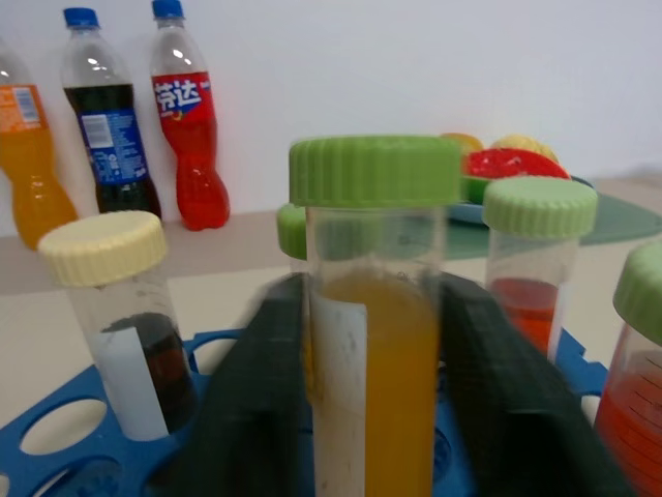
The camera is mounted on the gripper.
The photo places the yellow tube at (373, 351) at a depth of 8.5 cm.
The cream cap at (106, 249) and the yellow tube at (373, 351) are 8.0 cm apart.
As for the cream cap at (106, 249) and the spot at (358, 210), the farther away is the cream cap at (106, 249).
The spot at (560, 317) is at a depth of 14.6 cm.
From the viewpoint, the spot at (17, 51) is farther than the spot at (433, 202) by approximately 36.4 cm.
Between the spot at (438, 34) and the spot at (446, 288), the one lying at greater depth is the spot at (438, 34).
